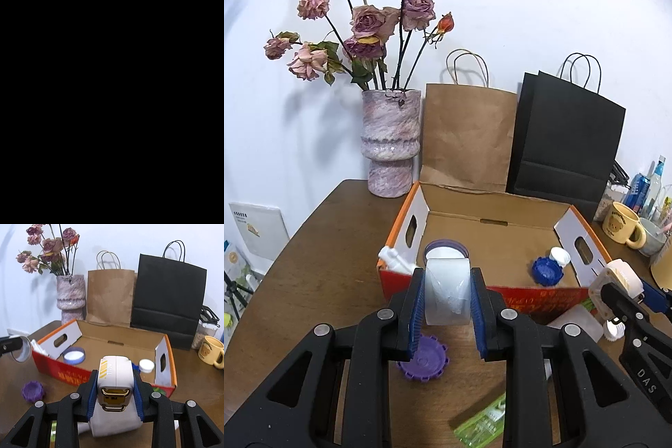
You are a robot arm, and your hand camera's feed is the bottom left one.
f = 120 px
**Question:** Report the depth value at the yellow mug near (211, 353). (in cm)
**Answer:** 31.8

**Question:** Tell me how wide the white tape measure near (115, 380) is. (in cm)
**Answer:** 3.1

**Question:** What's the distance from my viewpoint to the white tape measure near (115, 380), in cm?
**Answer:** 9.9

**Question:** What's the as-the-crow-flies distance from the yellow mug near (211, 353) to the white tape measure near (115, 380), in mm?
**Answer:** 399

